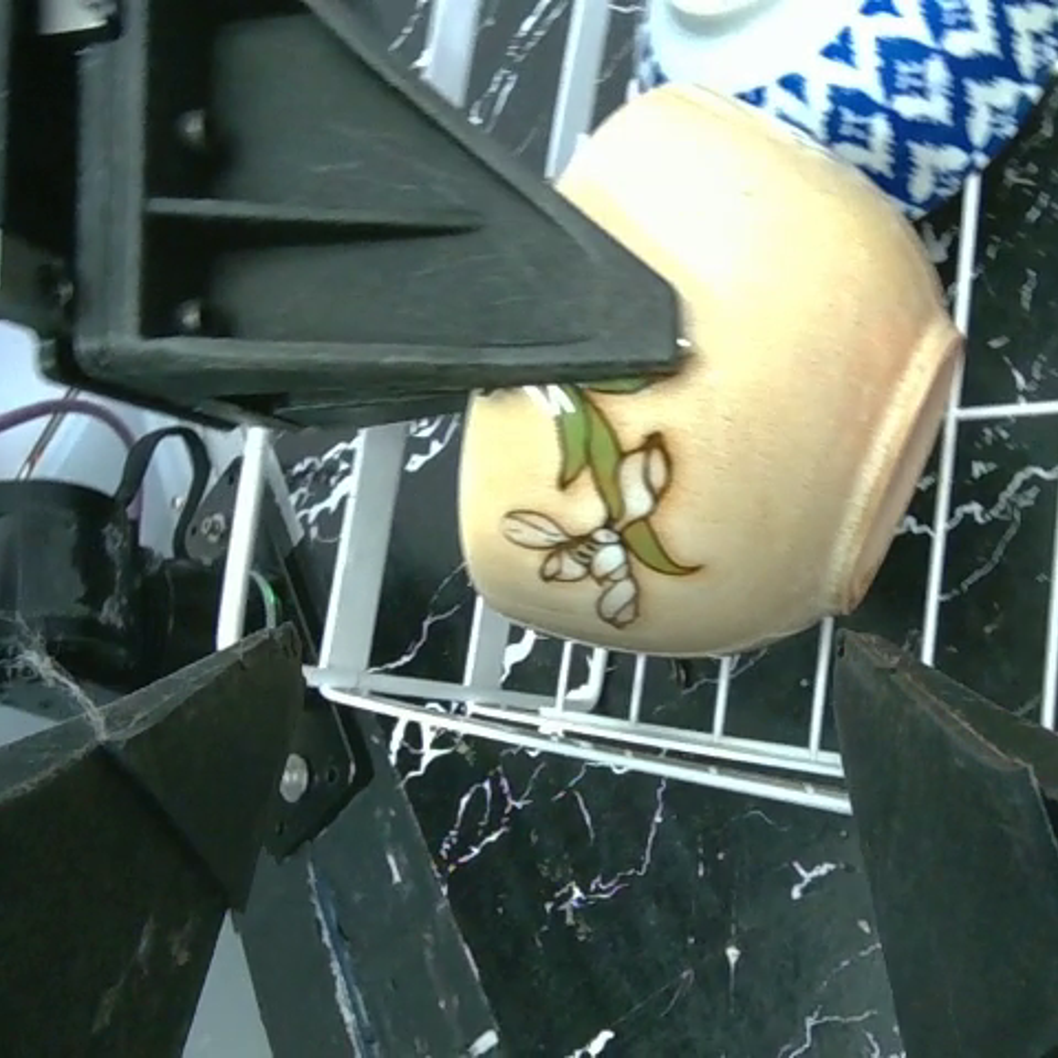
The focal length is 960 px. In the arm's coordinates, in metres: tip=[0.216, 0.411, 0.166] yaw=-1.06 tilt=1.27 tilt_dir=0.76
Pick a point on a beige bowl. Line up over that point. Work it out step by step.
Beige bowl: at (682, 505)
Where the gripper would land: (655, 672)
Gap right in the picture ~ 0.019 m
Gap up in the picture ~ 0.021 m
Picture right, in the arm's axes = (cos(yaw), sin(yaw)) = (cos(-1.06), sin(-1.06)) = (0.489, -0.872)
Picture up, in the arm's axes = (-sin(yaw), cos(yaw)) = (0.872, 0.489)
Move = gap right * picture right + gap up * picture up = 0.019 * (0.489, -0.872) + 0.021 * (0.872, 0.489) = (0.028, -0.006) m
Target = tip + move = (0.216, 0.411) + (0.028, -0.006) = (0.244, 0.405) m
Length of the move = sqrt(0.028**2 + (-0.006)**2) = 0.029 m
Already lined up (within 0.02 m)? 0.029 >= 0.02, so no
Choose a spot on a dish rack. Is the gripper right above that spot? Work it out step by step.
Dish rack: at (664, 750)
Where the gripper would land: (655, 672)
Gap right in the picture ~ -0.081 m
Gap up in the picture ~ 0.000 m
Picture right, in the arm's axes = (cos(yaw), sin(yaw)) = (cos(-1.06), sin(-1.06)) = (0.489, -0.872)
Picture up, in the arm's axes = (-sin(yaw), cos(yaw)) = (0.872, 0.489)
Move = gap right * picture right + gap up * picture up = -0.081 * (0.489, -0.872) + 0.000 * (0.872, 0.489) = (-0.040, 0.071) m
Target = tip + move = (0.216, 0.411) + (-0.040, 0.071) = (0.176, 0.482) m
Length of the move = sqrt((-0.040)**2 + 0.071**2) = 0.081 m
Lined up (within 0.02 m)? 0.081 >= 0.02, so no
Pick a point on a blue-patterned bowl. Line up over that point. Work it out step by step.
Blue-patterned bowl: at (902, 78)
Where the gripper would land: (655, 672)
Gap right in the picture ~ 0.045 m
Gap up in the picture ~ 0.132 m
Picture right, in the arm's axes = (cos(yaw), sin(yaw)) = (cos(-1.06), sin(-1.06)) = (0.489, -0.872)
Picture up, in the arm's axes = (-sin(yaw), cos(yaw)) = (0.872, 0.489)
Move = gap right * picture right + gap up * picture up = 0.045 * (0.489, -0.872) + 0.132 * (0.872, 0.489) = (0.137, 0.025) m
Target = tip + move = (0.216, 0.411) + (0.137, 0.025) = (0.353, 0.436) m
Length of the move = sqrt(0.137**2 + 0.025**2) = 0.139 m
Already lined up (within 0.02 m)? 0.139 >= 0.02, so no
